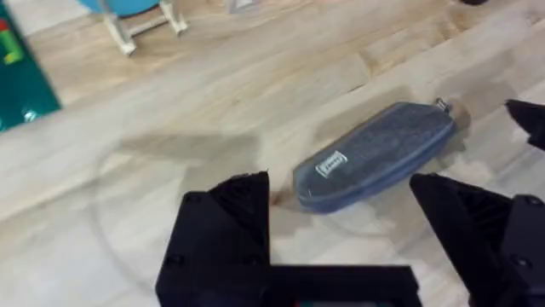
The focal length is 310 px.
Measured from the camera, the point at [165, 194] is 38.2 cm away.
The point at [46, 188] sits 35.4 cm from the camera.
The 3D distance between the bag at [374, 153] and the point at [46, 188] comes to 38.1 cm.
In this image, the depth of the bag at [374, 153] is roughly 36.9 cm.
The depth at the point at [146, 277] is 37.2 cm.
Measured point to point, the point at [280, 262] and the point at [85, 239] are 23.8 cm apart.
The depth of the point at [280, 262] is 41.0 cm.
